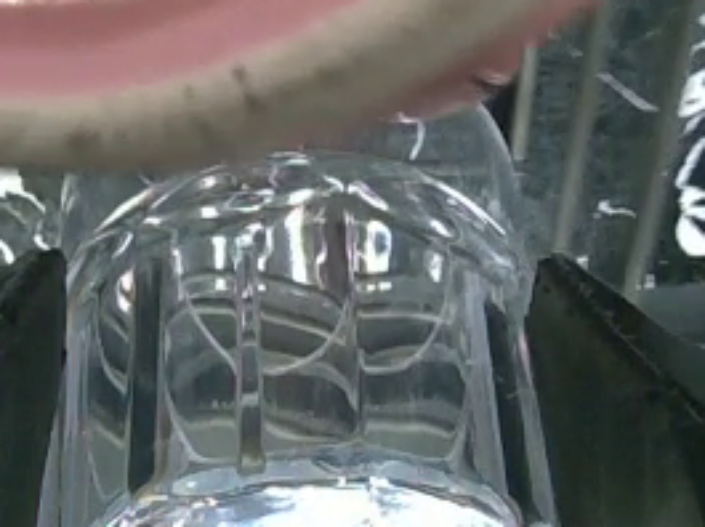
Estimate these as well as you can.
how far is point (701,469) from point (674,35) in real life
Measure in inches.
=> 5.6 inches.
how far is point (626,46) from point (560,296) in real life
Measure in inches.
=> 3.8 inches.
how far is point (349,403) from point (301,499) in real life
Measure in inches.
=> 0.5 inches.
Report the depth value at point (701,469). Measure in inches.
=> 3.3 inches.
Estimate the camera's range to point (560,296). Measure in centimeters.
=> 13.1 centimeters.
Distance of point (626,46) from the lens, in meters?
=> 0.209 meters.
